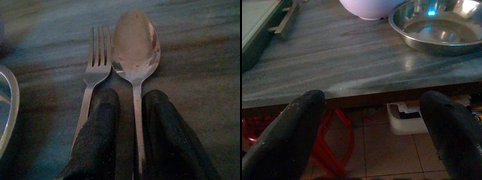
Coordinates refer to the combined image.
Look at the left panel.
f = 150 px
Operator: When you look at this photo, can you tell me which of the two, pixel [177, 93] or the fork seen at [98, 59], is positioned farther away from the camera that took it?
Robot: the fork seen at [98, 59]
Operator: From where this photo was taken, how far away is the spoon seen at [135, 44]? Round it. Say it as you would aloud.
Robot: thirteen centimetres
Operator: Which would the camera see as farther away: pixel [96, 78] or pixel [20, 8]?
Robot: pixel [20, 8]
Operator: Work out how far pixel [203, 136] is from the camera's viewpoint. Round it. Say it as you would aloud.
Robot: nine centimetres
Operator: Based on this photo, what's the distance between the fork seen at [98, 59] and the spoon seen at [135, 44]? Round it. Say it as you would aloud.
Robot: three centimetres
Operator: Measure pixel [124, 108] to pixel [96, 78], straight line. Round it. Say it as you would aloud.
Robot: three centimetres
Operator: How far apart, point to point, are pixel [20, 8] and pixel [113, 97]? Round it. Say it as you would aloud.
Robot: twenty-five centimetres
